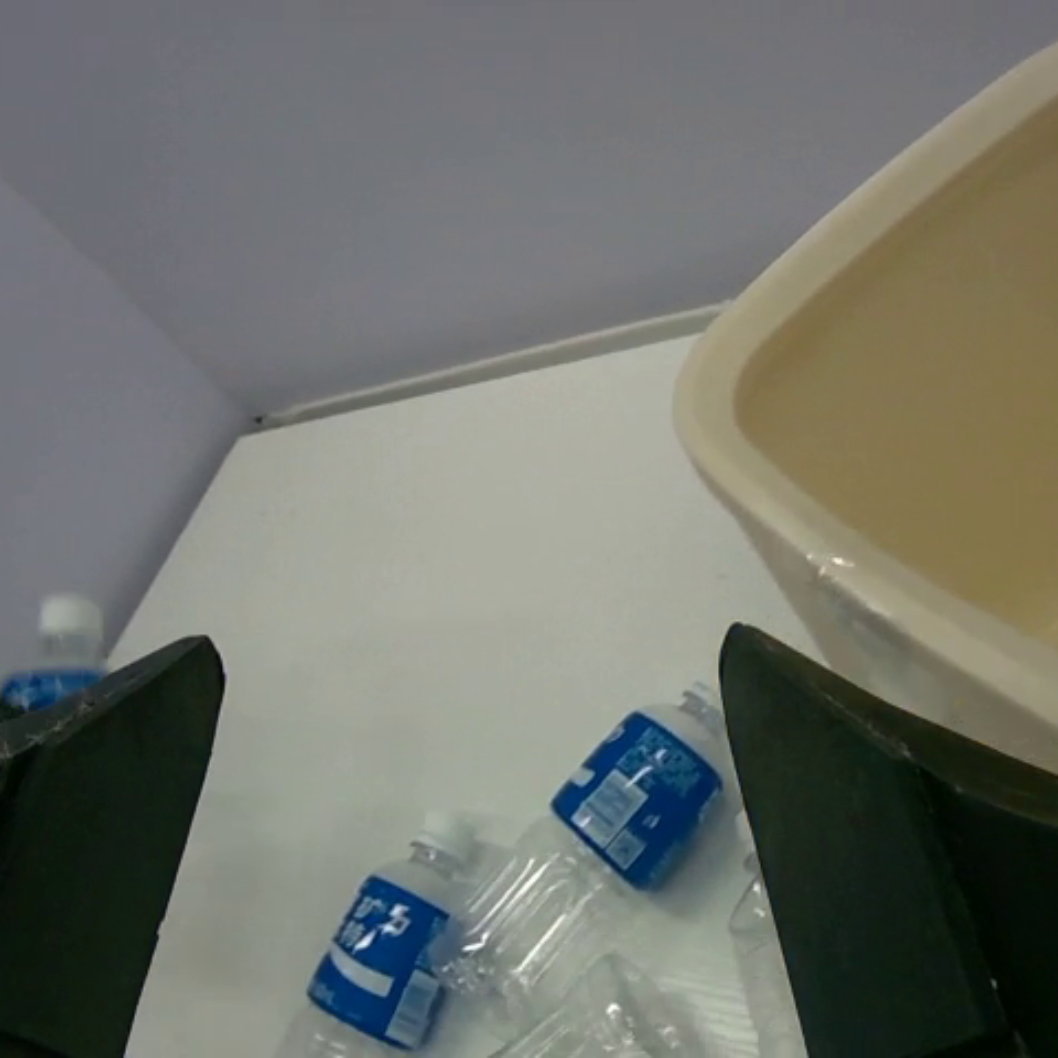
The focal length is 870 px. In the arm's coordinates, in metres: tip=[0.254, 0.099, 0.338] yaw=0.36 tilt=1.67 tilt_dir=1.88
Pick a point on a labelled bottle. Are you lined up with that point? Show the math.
Labelled bottle: at (375, 990)
Going straight down, the gripper lands: below the picture
Offset right in the picture ≈ -0.220 m
Offset up in the picture ≈ 0.060 m
Picture right, in the arm's axes = (cos(yaw), sin(yaw)) = (cos(0.36), sin(0.36)) = (0.936, 0.352)
Picture up, in the arm's axes = (-sin(yaw), cos(yaw)) = (-0.352, 0.936)
Move = offset right × picture right + offset up × picture up = -0.220 × (0.936, 0.352) + 0.060 × (-0.352, 0.936) = (-0.227, -0.021) m
Target = tip + move = (0.254, 0.099) + (-0.227, -0.021) = (0.027, 0.078) m
Distance to move = √((-0.227)² + (-0.021)²) = 0.228 m
Lined up (within 0.02 m)? 0.228 ≥ 0.02, so no
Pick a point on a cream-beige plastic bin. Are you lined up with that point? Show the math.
Cream-beige plastic bin: at (940, 413)
Going straight down, the gripper lands: below the picture
Offset right in the picture ≈ 0.105 m
Offset up in the picture ≈ 0.142 m
Picture right, in the arm's axes = (cos(yaw), sin(yaw)) = (cos(0.36), sin(0.36)) = (0.936, 0.352)
Picture up, in the arm's axes = (-sin(yaw), cos(yaw)) = (-0.352, 0.936)
Move = offset right × picture right + offset up × picture up = 0.105 × (0.936, 0.352) + 0.142 × (-0.352, 0.936) = (0.048, 0.170) m
Target = tip + move = (0.254, 0.099) + (0.048, 0.170) = (0.302, 0.269) m
Distance to move = √(0.048² + 0.170²) = 0.177 m
Lined up (within 0.02 m)? 0.177 ≥ 0.02, so no
